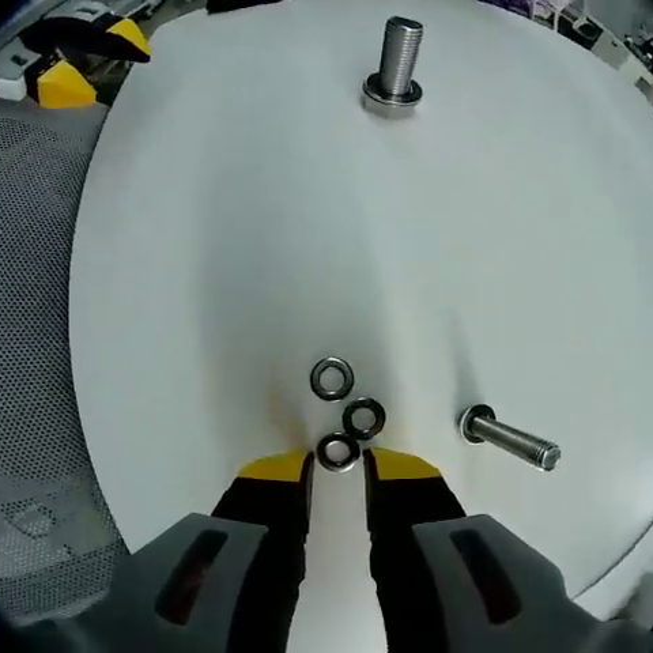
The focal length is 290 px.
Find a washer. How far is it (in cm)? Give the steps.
Pixel: (361, 434)
Edge pixels: (343, 419), (385, 419)
Size in pixels = 385 − 343 = 42 px
Physical size ≈ 1.9 cm
Depth = focal length × physical size / size in pixels = 290 × 1.9 / 42 = 13.1 cm
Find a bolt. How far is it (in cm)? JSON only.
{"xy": [479, 427], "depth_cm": 11.0}
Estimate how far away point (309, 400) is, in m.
0.127
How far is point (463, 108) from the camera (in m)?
0.145
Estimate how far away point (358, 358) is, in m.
0.128
